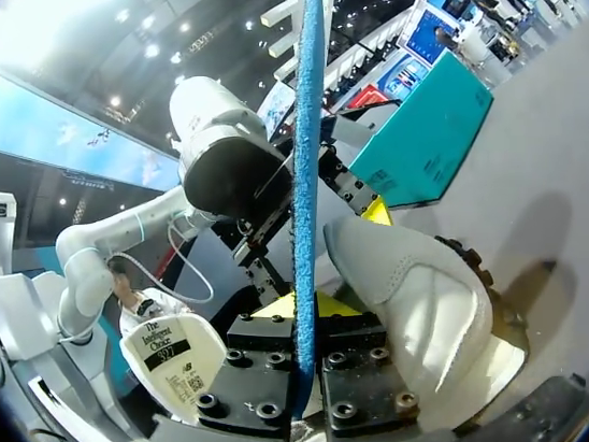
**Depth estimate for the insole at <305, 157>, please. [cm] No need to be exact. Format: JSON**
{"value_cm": 7}

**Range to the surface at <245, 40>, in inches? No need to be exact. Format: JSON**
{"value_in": 183}

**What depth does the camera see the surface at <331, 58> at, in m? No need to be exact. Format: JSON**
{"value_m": 6.12}

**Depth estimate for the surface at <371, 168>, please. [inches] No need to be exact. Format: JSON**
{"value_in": 16}

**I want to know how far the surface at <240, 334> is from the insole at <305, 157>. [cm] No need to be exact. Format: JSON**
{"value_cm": 7}

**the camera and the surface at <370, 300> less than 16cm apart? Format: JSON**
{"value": true}

